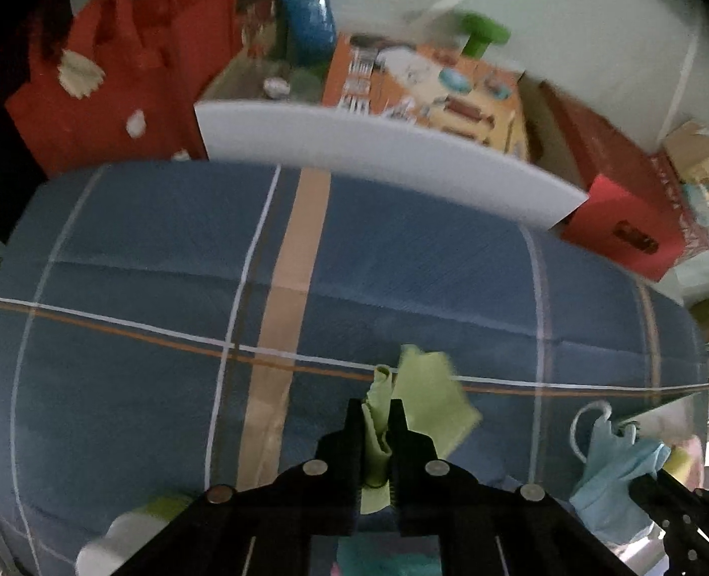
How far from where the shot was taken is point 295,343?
0.212m

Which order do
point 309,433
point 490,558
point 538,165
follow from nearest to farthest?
point 490,558
point 309,433
point 538,165

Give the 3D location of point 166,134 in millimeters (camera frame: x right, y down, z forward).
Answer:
(-216, -183, 278)

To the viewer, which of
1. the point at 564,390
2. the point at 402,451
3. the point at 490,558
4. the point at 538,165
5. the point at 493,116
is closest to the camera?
the point at 490,558

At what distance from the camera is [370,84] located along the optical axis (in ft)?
1.011

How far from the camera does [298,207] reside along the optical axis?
25.3 cm

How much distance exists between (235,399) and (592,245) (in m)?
0.532

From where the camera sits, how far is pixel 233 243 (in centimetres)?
23.2

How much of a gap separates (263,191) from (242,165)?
4.1cm

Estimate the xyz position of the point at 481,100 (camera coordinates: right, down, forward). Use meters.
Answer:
(0.154, -0.243, 0.318)

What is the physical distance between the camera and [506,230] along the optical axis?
284mm

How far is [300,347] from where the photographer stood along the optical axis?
0.692 ft

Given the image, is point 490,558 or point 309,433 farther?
point 309,433

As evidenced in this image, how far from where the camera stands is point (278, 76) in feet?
0.965

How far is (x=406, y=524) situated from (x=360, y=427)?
40 mm

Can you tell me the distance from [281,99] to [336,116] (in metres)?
0.075

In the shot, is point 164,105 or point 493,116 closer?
point 164,105

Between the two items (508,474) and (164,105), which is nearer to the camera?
(508,474)

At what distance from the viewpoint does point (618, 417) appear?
0.224m

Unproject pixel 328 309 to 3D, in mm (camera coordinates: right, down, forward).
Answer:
(-19, 15, 224)

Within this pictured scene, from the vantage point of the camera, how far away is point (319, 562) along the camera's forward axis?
15.2 cm

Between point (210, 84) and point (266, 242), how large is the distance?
232 millimetres

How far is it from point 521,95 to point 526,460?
57.4 cm
